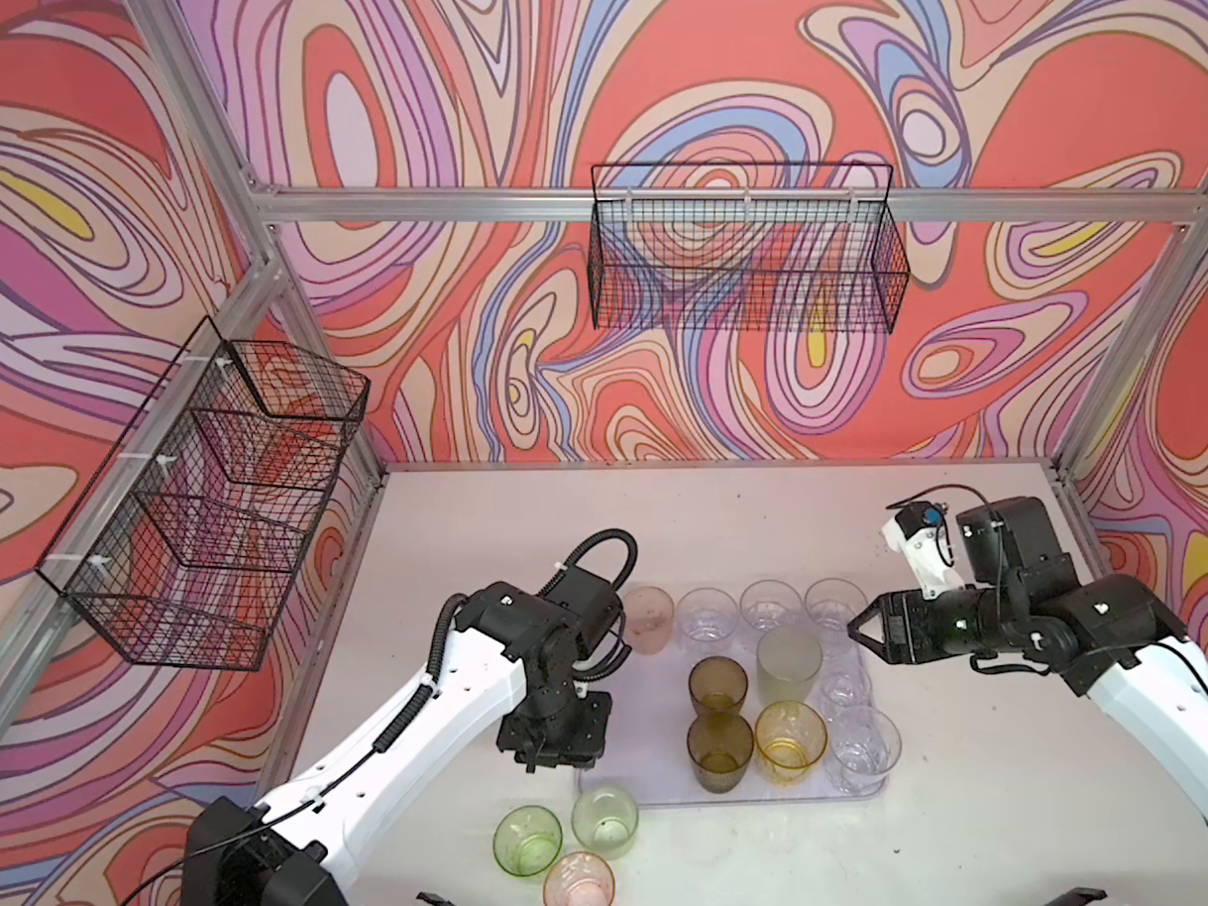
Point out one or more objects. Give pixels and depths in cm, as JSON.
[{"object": "green glass", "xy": [528, 840], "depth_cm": 83.8}, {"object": "clear glass", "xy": [827, 604], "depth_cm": 98.6}, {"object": "clear glass", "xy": [865, 745], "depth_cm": 92.2}, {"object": "clear glass", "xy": [707, 618], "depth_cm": 99.3}, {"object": "clear glass", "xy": [768, 605], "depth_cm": 99.9}, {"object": "pink glass", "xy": [579, 891], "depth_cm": 81.0}]
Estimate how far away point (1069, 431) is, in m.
1.223
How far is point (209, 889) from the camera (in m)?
0.412
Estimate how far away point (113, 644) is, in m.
0.669
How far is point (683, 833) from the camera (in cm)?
85.4
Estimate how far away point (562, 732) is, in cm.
66.9
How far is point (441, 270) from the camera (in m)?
0.997
